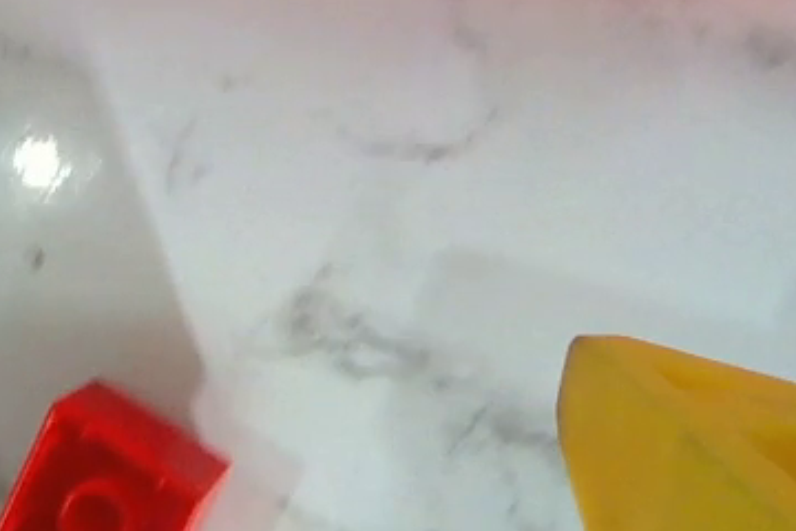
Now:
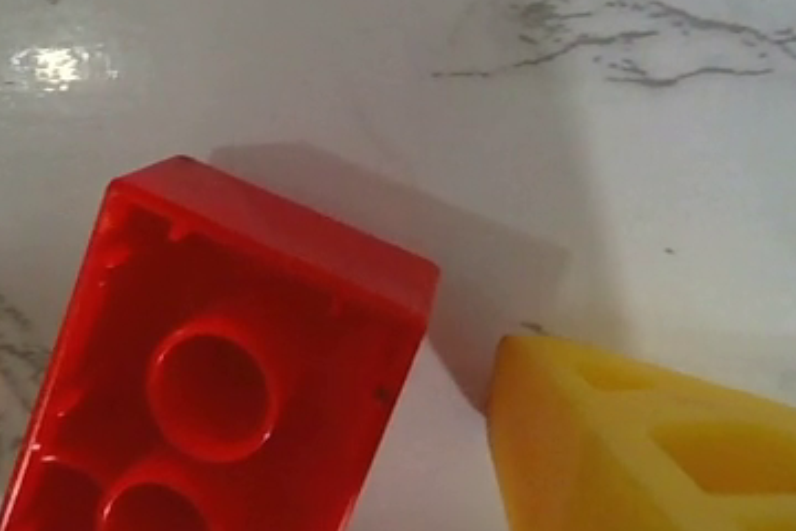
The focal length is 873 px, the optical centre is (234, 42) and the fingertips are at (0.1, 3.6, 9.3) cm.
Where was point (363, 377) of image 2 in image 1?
[171, 525]
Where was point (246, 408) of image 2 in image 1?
out of view
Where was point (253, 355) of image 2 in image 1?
[117, 505]
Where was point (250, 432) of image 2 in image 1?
out of view
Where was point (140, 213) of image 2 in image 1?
[66, 421]
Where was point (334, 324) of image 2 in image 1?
[159, 494]
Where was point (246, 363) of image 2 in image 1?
[113, 510]
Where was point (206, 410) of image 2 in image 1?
out of view
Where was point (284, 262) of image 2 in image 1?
[137, 458]
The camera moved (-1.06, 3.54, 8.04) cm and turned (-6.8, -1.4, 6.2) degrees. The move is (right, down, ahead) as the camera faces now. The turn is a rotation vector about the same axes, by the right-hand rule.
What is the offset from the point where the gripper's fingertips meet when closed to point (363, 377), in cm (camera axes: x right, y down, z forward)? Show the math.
In image 1: (171, 525)
Lens distortion: small
Corrected for the turn = (171, 525) rotated by (6.8, 1.4, -6.2) degrees = (239, 400)
Disparity in x = 239 - 363 = -124 px
Pixels from centre = 239 - 234 = 5 px
Depth = (focal length * move right - pixels from centre * move ahead) / disparity = (873 * (-1.06) - 5 * 8.04) / (-124) = (-925.38 - 40.2) / (-124) = -965.58 / (-124) = 7.8 cm
Right of the camera = (x - centre x) * depth / focal length = (363 - 234) * 7.8 / 873 = 1.2 cm
Down from the camera = (y - centre y) * depth / focal length = (377 - 42) * 7.8 / 873 = 3.0 cm
From the fingertips = (right, down, depth) - fingertips = (1.2, 3.0, 7.8) - (0.1, 3.6, 9.3) = (1.1, -0.6, -1.5) cm
Is that point where the fingertips would close? maybe
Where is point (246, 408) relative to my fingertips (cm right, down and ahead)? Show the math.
In image 1: out of view, so can't triangulate
Estimated depth: about 8.1 cm
Right of the camera = (x - centre x) * depth / focal length = (246 - 234) * 8.1 / 873 = 0.1 cm
Down from the camera = (y - centre y) * depth / focal length = (408 - 42) * 8.1 / 873 = 3.4 cm
From the fingertips = (right, down, depth) - fingertips = (0.1, 3.4, 8.1) - (0.1, 3.6, 9.3) = (0.0, -0.2, -1.2) cm
Is that point where the fingertips would close? yes
